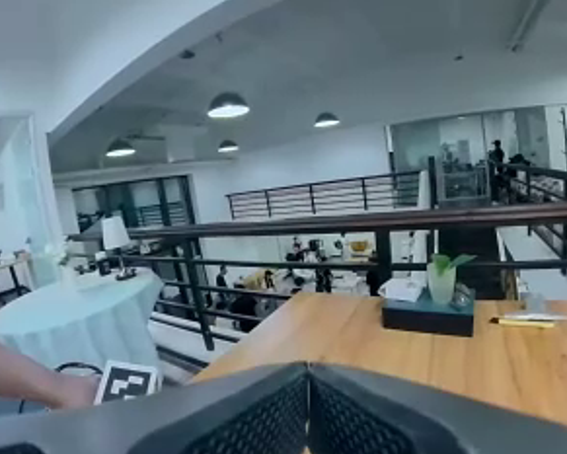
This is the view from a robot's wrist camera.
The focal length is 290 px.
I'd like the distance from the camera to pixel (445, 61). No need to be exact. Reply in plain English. Pixel (445, 61) sits 450 centimetres from the camera.
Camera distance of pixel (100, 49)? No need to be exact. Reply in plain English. Relative to the camera, pixel (100, 49) sits at a depth of 197 centimetres.
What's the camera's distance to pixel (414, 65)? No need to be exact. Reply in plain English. The distance from the camera to pixel (414, 65) is 477 centimetres.
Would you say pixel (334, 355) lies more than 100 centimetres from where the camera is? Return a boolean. false
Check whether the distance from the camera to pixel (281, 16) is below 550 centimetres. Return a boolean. true
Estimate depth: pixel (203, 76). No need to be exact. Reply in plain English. The photo places pixel (203, 76) at a depth of 479 centimetres.
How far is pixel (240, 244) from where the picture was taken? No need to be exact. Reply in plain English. Measured from the camera, pixel (240, 244) is 633 centimetres away.
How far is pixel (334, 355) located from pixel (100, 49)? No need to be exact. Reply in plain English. The actual distance between pixel (334, 355) and pixel (100, 49) is close to 268 centimetres.
